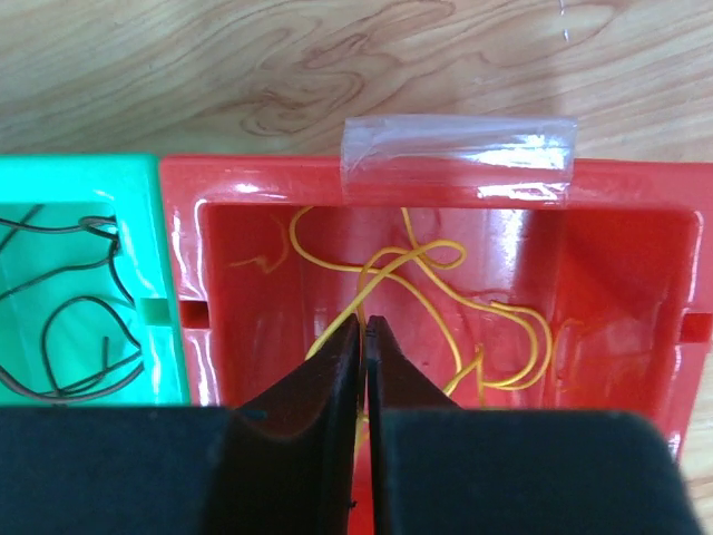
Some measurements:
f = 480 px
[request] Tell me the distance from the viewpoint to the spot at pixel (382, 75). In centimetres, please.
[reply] 16.3 cm
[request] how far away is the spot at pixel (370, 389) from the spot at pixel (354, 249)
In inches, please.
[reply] 3.8 in
